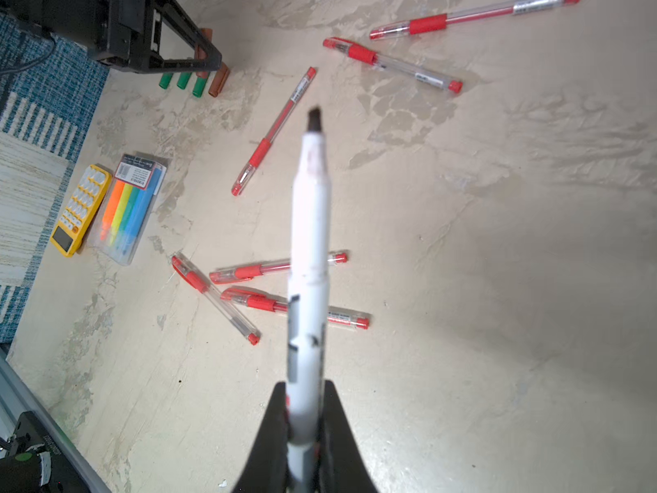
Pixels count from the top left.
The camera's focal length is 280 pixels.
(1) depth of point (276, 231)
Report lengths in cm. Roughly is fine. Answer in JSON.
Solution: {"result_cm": 27}
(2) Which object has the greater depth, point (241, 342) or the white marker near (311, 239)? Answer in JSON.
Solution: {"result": "point (241, 342)"}
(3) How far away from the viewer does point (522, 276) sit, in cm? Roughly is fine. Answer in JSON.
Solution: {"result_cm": 19}
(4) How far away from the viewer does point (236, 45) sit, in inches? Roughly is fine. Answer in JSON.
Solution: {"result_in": 14}
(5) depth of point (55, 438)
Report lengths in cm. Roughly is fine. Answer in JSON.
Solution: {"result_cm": 34}
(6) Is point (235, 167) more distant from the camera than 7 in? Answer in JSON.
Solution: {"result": true}
